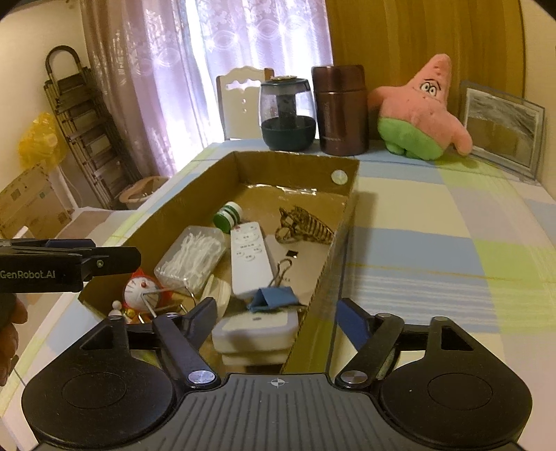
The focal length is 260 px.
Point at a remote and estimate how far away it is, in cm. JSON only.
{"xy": [248, 260], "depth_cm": 26.9}
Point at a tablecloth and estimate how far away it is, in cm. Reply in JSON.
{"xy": [434, 249], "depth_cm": 27.5}
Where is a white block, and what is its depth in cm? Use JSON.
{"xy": [255, 329], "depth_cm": 17.5}
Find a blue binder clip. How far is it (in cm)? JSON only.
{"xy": [274, 298], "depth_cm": 21.2}
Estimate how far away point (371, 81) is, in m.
0.476
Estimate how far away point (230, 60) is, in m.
1.227
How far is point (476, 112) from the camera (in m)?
0.397
